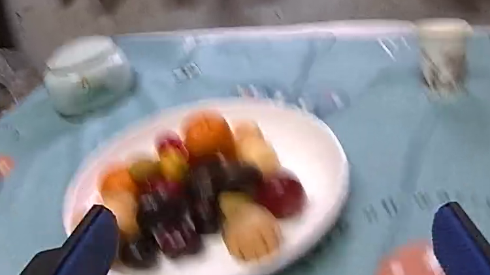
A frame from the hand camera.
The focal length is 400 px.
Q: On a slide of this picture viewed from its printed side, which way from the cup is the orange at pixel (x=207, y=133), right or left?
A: Left.
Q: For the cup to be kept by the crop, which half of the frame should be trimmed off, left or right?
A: Left.
